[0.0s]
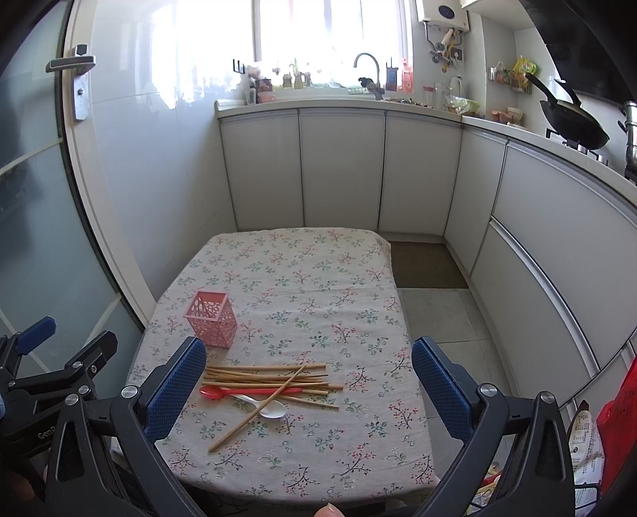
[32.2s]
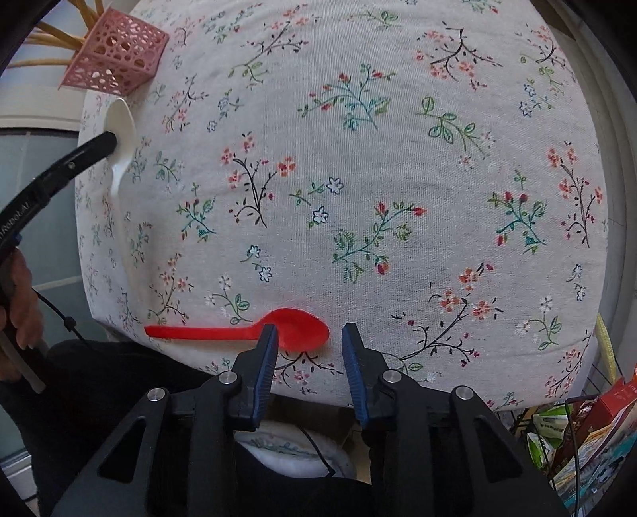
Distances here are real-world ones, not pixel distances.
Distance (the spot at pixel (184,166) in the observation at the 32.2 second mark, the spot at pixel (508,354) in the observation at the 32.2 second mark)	25 cm.
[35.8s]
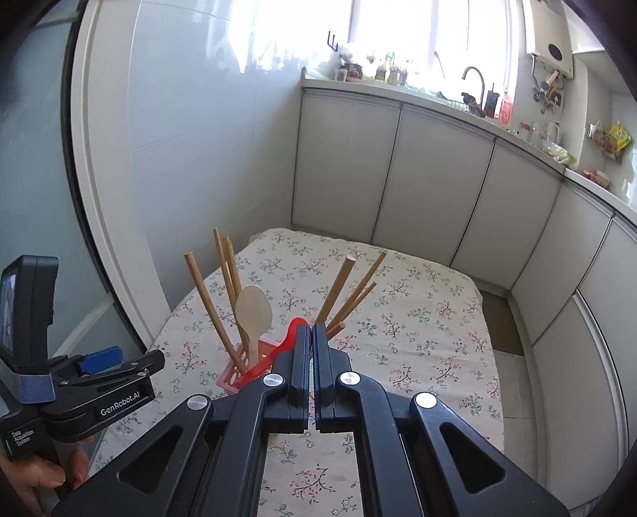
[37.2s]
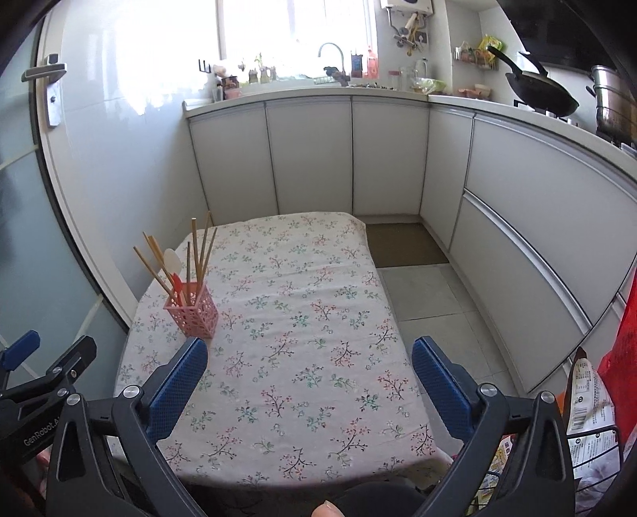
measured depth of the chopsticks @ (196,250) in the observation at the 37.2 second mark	40 cm.
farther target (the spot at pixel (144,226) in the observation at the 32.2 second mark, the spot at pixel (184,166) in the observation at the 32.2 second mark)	The spot at pixel (144,226) in the observation at the 32.2 second mark.
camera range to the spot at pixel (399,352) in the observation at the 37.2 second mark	42 cm.
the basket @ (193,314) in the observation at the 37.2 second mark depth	42 cm.
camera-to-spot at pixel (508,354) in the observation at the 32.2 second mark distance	10 cm.
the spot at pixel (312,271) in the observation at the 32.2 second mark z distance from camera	14 cm.
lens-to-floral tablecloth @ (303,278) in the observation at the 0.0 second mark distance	66 cm.
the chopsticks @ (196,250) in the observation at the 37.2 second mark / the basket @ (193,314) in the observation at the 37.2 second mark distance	12 cm.
